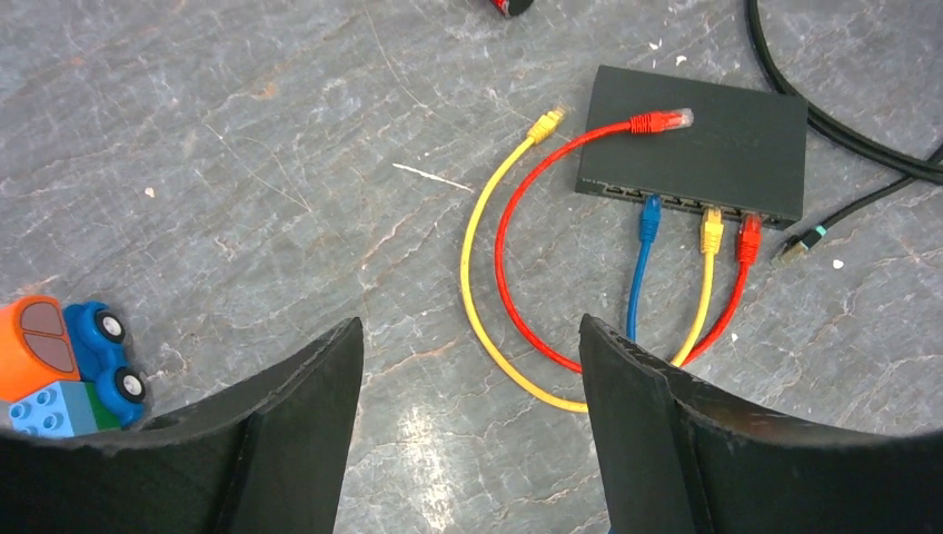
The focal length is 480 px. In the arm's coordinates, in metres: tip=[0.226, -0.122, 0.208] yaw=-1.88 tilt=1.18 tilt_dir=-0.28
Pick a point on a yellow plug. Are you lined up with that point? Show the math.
Yellow plug: at (545, 127)
Spot straight below the gripper: (490, 379)
Offset right in the picture ~ 0.044 m
Offset up in the picture ~ 0.190 m
Picture right, in the arm's axes = (cos(yaw), sin(yaw)) = (cos(-1.88), sin(-1.88)) = (-0.304, -0.953)
Picture up, in the arm's axes = (-sin(yaw), cos(yaw)) = (0.953, -0.304)
Move = offset right * picture right + offset up * picture up = 0.044 * (-0.304, -0.953) + 0.190 * (0.953, -0.304) = (0.168, -0.100) m
Goal = tip + move = (0.226, -0.122) + (0.168, -0.100) = (0.394, -0.222) m
Distance to move = sqrt(0.168**2 + (-0.100)**2) = 0.196 m
Lined up (within 0.02 m)? 0.196 >= 0.02, so no
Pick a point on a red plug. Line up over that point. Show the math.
Red plug: at (747, 241)
Spot straight below the gripper: (490, 379)
Offset right in the picture ~ 0.185 m
Offset up in the picture ~ 0.093 m
Picture right, in the arm's axes = (cos(yaw), sin(yaw)) = (cos(-1.88), sin(-1.88)) = (-0.304, -0.953)
Picture up, in the arm's axes = (-sin(yaw), cos(yaw)) = (0.953, -0.304)
Move = offset right * picture right + offset up * picture up = 0.185 * (-0.304, -0.953) + 0.093 * (0.953, -0.304) = (0.032, -0.205) m
Goal = tip + move = (0.226, -0.122) + (0.032, -0.205) = (0.258, -0.327) m
Distance to move = sqrt(0.032**2 + (-0.205)**2) = 0.207 m
Lined up before the move (within 0.02 m)? 0.207 >= 0.02, so no
